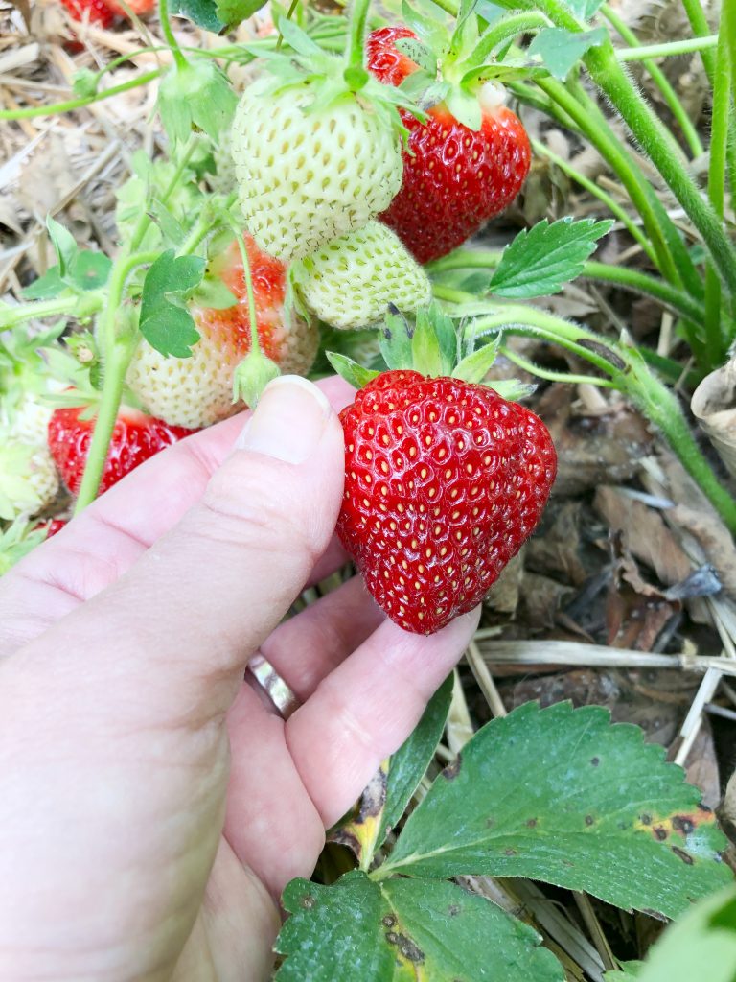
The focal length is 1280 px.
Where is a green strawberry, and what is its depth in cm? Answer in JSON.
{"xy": [314, 149], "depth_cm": 19.7}
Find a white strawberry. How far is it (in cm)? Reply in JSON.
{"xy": [223, 345], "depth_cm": 23.9}
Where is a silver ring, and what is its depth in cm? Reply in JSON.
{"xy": [273, 686], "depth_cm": 25.6}
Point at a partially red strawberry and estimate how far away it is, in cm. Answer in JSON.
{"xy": [437, 474], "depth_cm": 20.3}
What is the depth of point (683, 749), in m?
0.25
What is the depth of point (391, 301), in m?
0.22
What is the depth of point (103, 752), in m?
0.18
